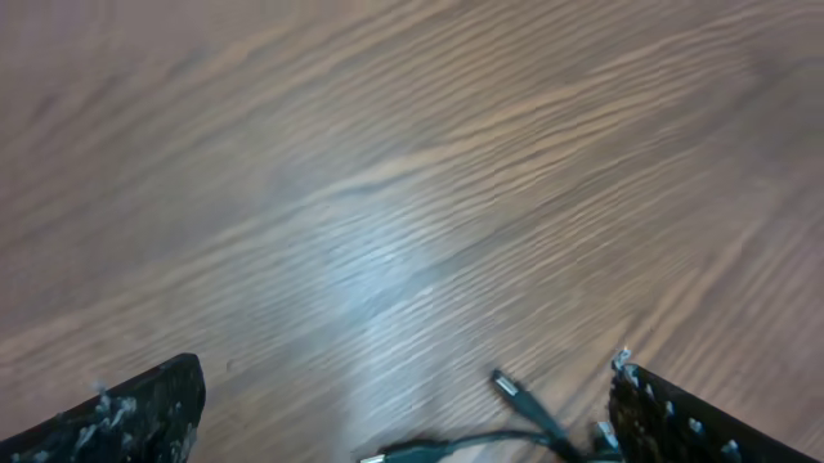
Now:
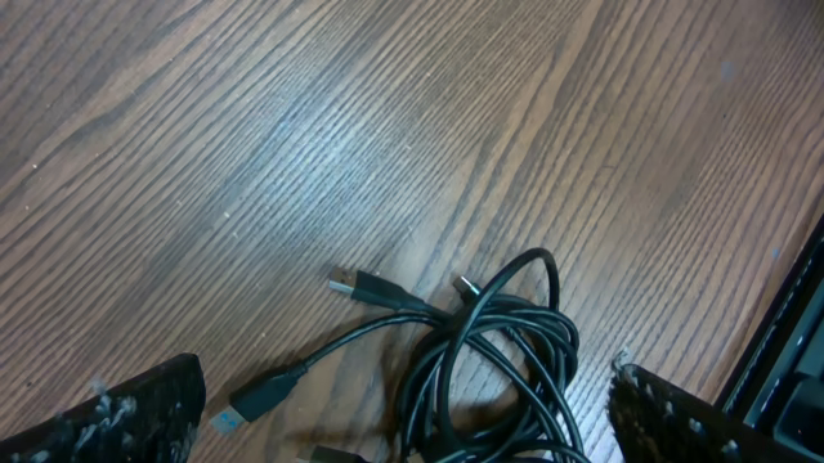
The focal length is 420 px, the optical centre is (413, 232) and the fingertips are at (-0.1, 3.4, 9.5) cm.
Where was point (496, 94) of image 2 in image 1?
[655, 278]
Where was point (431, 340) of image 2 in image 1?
out of view
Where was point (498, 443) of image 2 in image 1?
out of view
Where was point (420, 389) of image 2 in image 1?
out of view
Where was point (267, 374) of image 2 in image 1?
[413, 442]
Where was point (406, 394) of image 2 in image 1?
out of view
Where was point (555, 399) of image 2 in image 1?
out of view
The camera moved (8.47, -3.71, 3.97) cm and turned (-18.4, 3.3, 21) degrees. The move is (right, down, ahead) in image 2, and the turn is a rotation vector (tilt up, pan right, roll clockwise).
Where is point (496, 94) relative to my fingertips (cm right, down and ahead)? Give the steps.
In image 1: (655, 278)
Lens distortion: small
Corrected for the turn = (655, 278) rotated by (18.4, -3.3, -21) degrees = (611, 57)
Parallax in x = 611 − 496 = 115 px
Pixels from centre = 611 − 413 = 198 px
Depth = (focal length × move right − pixels from centre × move ahead) / parallax = (420 × 8.47 − 198 × 3.97) / 115 = (3557.4 − 786.06) / 115 = 2771.34 / 115 = 24.1 cm
Right of the camera = (x − centre x) × depth / focal length = (496 − 413) × 24.1 / 420 = 4.8 cm
Down from the camera = (y − centre y) × depth / focal length = (94 − 232) × 24.1 / 420 = -7.9 cm
Offset = (right, down, depth) − fingertips = (4.8, -7.9, 24.1) − (-0.1, 3.4, 9.5) = (4.9, -11.3, 14.6) cm
Between the fingers? no
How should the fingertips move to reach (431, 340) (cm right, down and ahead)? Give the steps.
In image 1: out of view, so can't triangulate
Depth ≈ 19.9 cm
Right of the camera = (x − centre x) × depth / focal length = (431 − 413) × 19.9 / 420 = 0.9 cm
Down from the camera = (y − centre y) × depth / focal length = (340 − 232) × 19.9 / 420 = 5.1 cm
Offset = (right, down, depth) − fingertips = (0.9, 5.1, 19.9) − (-0.1, 3.4, 9.5) = (1.0, 1.7, 10.4) cm
Between the fingers? no
